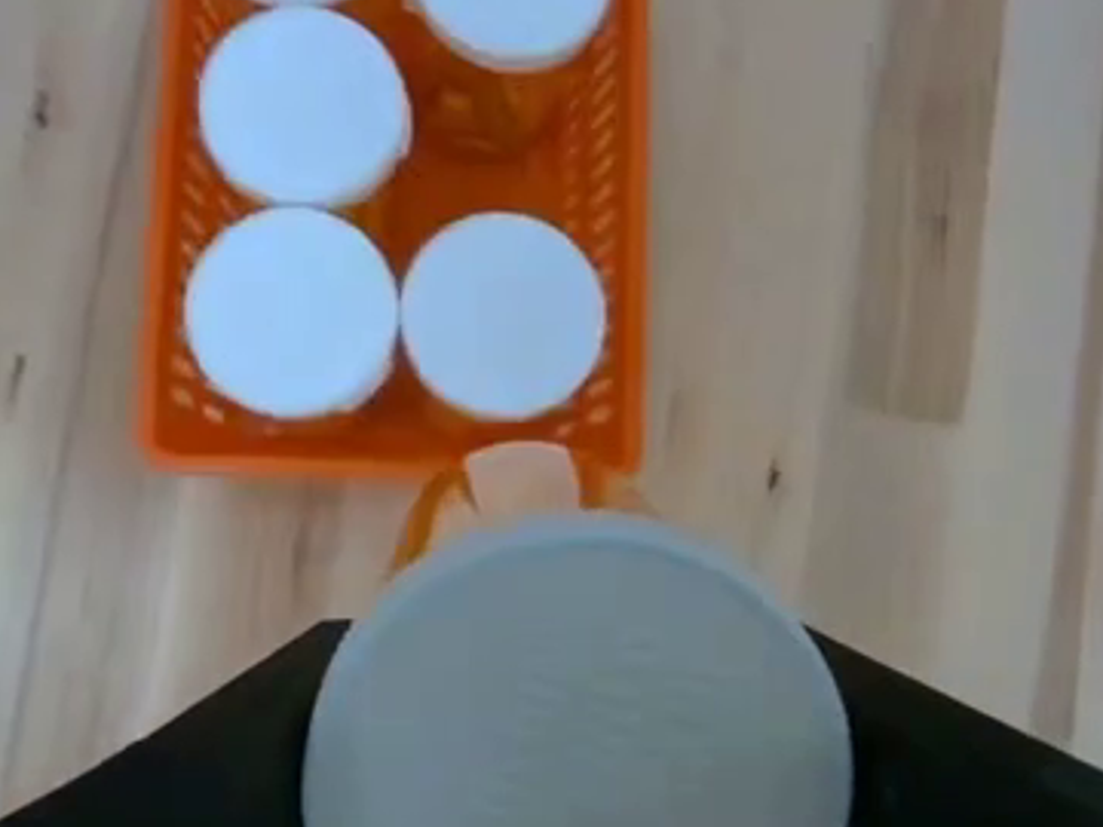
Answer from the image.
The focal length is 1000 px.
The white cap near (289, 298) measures 4.4 centimetres across.
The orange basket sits 26.5 centimetres from the camera.
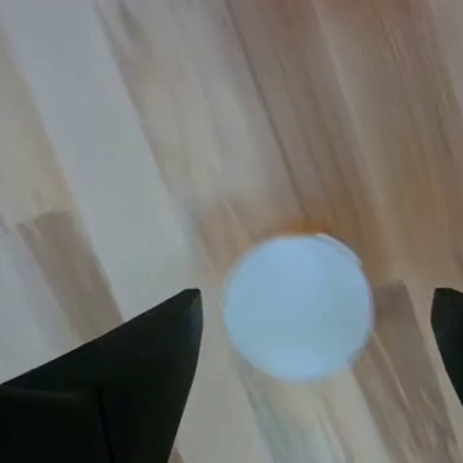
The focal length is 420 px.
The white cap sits 12.4 centimetres from the camera.
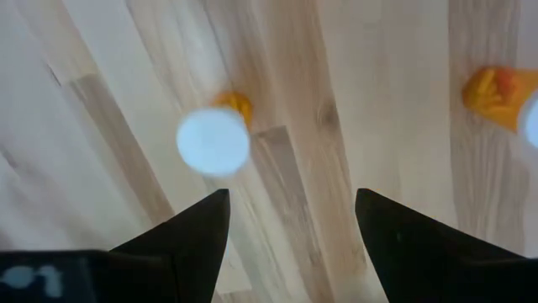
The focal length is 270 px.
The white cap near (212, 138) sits 16.6 centimetres from the camera.
